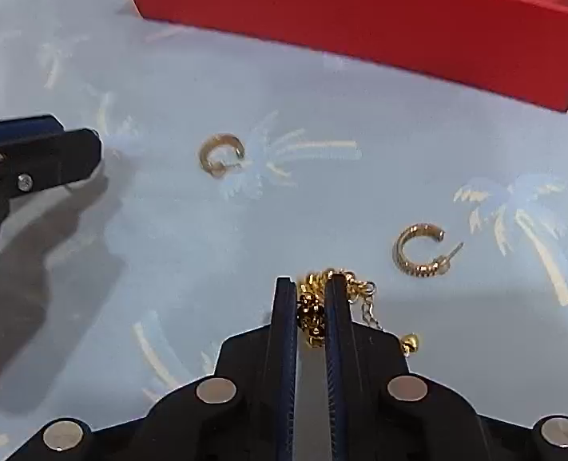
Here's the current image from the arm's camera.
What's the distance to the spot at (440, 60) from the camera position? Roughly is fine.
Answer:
Roughly 0.18 meters.
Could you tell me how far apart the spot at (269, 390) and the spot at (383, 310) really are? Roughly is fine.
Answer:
Roughly 0.07 meters.
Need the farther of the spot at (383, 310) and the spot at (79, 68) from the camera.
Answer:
The spot at (79, 68).
